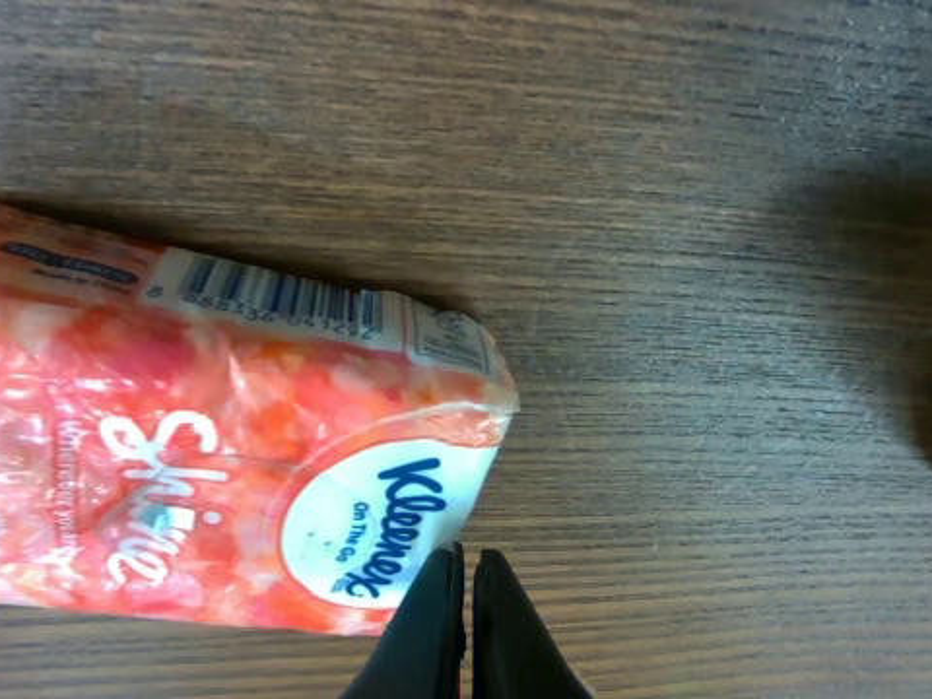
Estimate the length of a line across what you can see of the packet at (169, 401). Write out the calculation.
Actual size ≈ 5.3 cm
Edge pixels: (123, 612), (203, 254)
Size in pixels = √((203 - 123)² + (612 - 254)²) = 367 px
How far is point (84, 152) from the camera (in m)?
0.080
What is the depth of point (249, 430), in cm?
7.7
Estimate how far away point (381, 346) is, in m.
0.082
